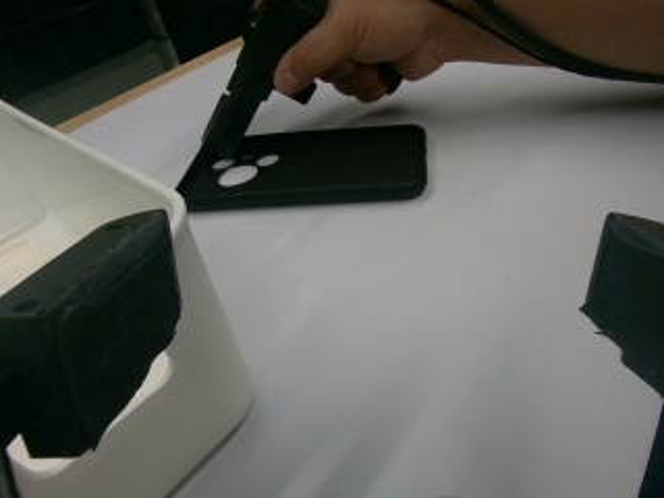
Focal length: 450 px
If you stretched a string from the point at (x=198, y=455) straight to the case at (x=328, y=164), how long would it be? around 19.9 centimetres
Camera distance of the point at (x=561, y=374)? around 17.2 centimetres
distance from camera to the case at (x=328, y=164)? around 30.6 centimetres
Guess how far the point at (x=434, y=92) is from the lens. around 37.8 centimetres
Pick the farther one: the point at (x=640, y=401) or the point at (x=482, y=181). the point at (x=482, y=181)
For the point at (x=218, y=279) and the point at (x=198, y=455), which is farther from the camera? the point at (x=218, y=279)
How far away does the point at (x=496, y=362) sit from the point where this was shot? around 18.1 centimetres
